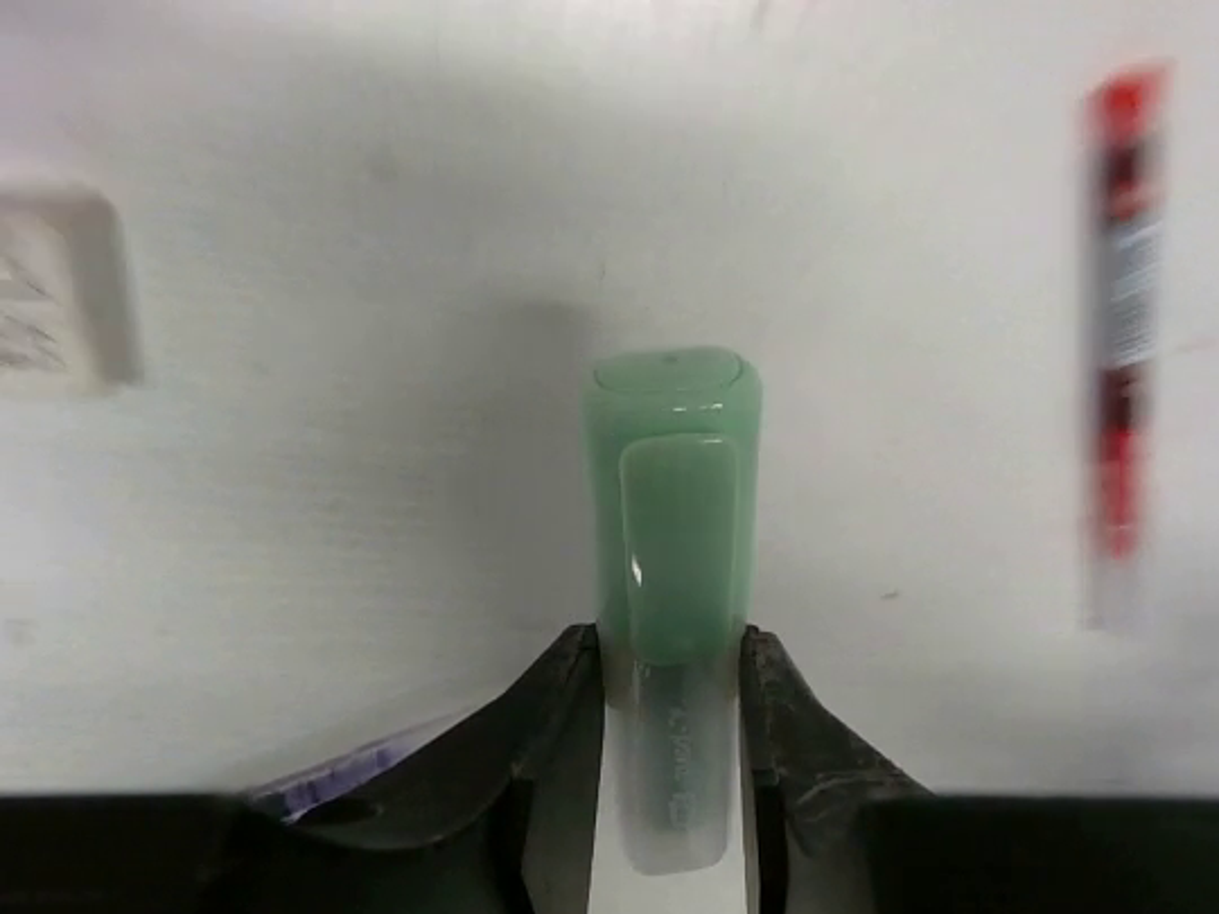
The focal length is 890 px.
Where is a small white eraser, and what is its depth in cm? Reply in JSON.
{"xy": [62, 269], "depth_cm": 13.5}
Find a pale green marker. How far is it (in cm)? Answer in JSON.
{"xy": [673, 416], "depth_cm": 12.2}
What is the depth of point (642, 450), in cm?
12.2
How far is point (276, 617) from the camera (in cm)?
19.1
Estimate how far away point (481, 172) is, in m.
0.16
